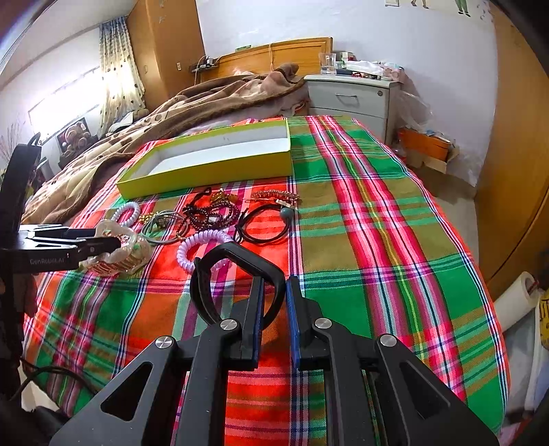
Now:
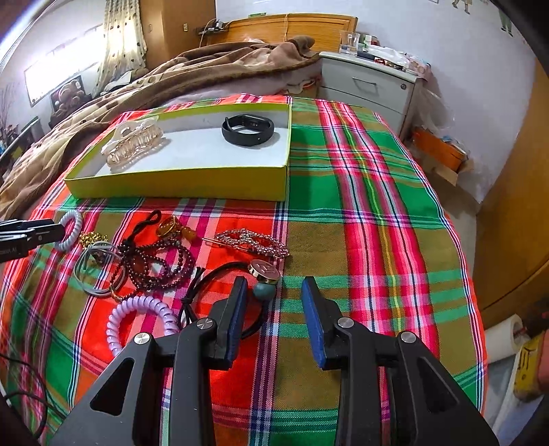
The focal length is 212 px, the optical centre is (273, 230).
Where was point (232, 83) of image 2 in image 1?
[234, 114]
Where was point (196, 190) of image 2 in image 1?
[232, 176]
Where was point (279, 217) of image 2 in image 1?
[290, 183]
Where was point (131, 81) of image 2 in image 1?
[134, 121]
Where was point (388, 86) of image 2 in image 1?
[367, 96]
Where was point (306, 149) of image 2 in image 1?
[302, 148]
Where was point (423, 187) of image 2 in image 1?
[390, 157]
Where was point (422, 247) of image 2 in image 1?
[390, 188]
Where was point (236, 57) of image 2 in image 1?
[232, 90]
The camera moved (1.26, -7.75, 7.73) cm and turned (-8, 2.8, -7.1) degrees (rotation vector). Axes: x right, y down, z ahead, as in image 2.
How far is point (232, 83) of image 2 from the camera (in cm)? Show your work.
Same point in image 1: (234, 114)
Lens distortion: too large to triangulate
Depth by eye ≈ 53.9 cm
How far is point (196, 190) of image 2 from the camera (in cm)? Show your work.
Same point in image 1: (232, 176)
Lens distortion: small
Without the rotation = (232, 176) rotated by (8, -2.8, 7.1) degrees = (228, 137)
Parallax in y = 137 − 190 = -53 px
Pixels from centre = 137 − 230 = -93 px
Depth = (focal length × move down − pixels from centre × move ahead) ÷ parallax = (212 × (-7.75) − (-93) × 7.73) ÷ (-53) = (-1643 − (-718.89)) ÷ (-53) = -924.11 ÷ (-53) = 17.4 cm
